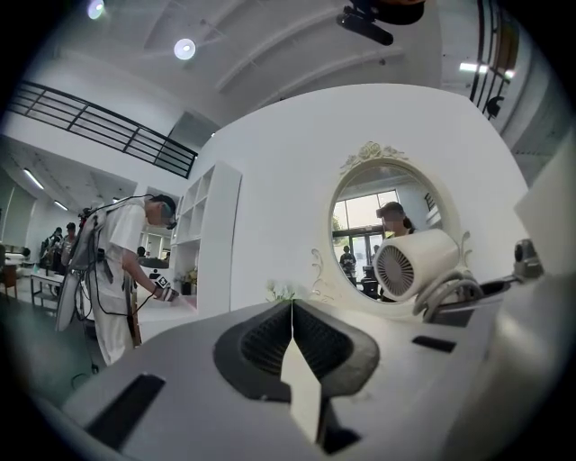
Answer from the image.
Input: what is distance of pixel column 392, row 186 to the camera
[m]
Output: approx. 0.474 meters
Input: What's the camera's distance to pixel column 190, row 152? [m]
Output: approx. 2.730 meters
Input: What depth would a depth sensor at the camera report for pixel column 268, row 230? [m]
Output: approx. 0.775 meters
